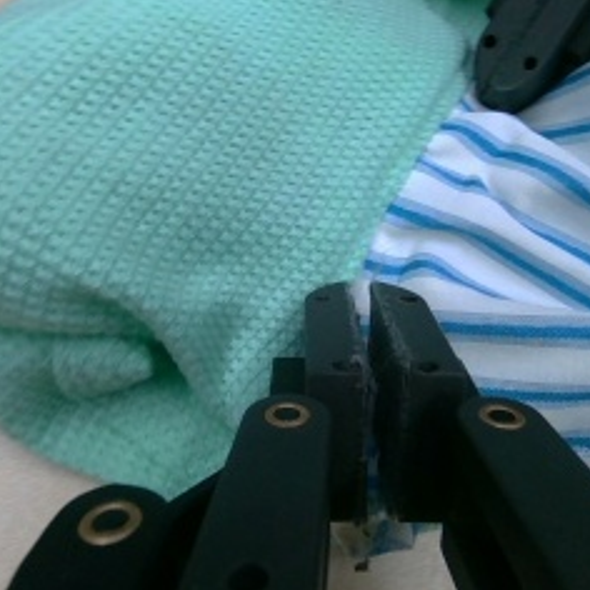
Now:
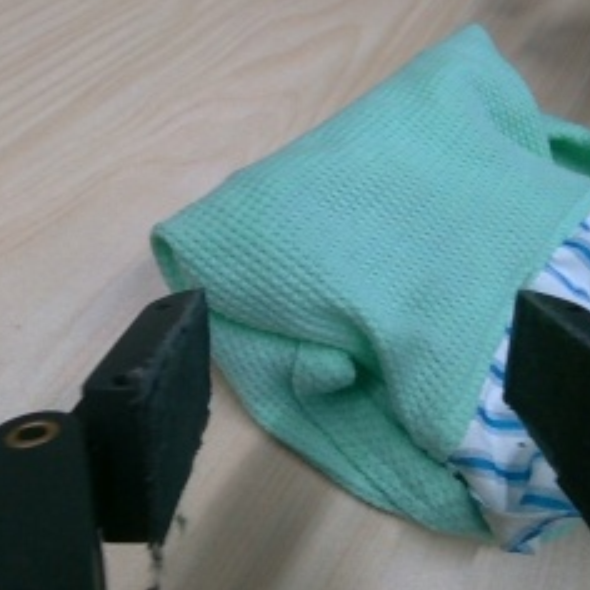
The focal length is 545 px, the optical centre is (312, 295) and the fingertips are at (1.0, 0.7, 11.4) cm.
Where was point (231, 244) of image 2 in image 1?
out of view
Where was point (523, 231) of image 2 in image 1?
[386, 116]
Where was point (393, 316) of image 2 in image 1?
[188, 275]
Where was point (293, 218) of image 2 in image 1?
out of view
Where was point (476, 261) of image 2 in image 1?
[320, 170]
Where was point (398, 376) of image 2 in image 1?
[201, 366]
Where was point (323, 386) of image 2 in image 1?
[106, 386]
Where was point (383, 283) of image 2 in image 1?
[171, 226]
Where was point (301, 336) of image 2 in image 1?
[46, 330]
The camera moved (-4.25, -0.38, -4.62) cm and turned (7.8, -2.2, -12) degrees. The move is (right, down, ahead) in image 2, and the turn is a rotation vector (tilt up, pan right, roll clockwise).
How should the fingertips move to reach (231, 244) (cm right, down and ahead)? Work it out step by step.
Same point in image 1: out of view, so can't triangulate
Estimated depth ~ 13.8 cm
Right of the camera = (x - centre x) * depth / focal length = (231 - 312) * 13.8 / 545 = -2.1 cm
Down from the camera = (y - centre y) * depth / focal length = (244 - 295) * 13.8 / 545 = -1.3 cm
Offset = (right, down, depth) - fingertips = (-2.1, -1.3, 13.8) - (1.0, 0.7, 11.4) = (-3.1, -2.0, 2.4) cm
If I closed now, would that point be between the fingertips? no
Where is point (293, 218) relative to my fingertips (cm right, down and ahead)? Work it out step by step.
Same point in image 1: out of view, so can't triangulate
Estimated depth ~ 14.2 cm
Right of the camera = (x - centre x) * depth / focal length = (293 - 312) * 14.2 / 545 = -0.5 cm
Down from the camera = (y - centre y) * depth / focal length = (218 - 295) * 14.2 / 545 = -2.0 cm
Offset = (right, down, depth) - fingertips = (-0.5, -2.0, 14.2) - (1.0, 0.7, 11.4) = (-1.5, -2.7, 2.8) cm
If I closed now, would that point be between the fingertips? no
